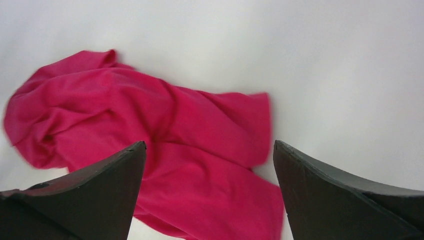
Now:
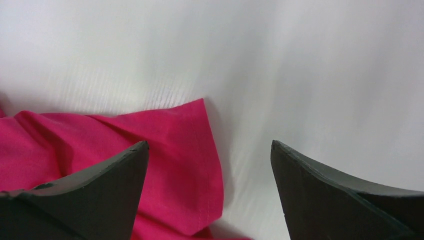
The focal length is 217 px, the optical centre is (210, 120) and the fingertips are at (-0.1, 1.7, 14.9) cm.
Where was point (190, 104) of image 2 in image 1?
[259, 94]
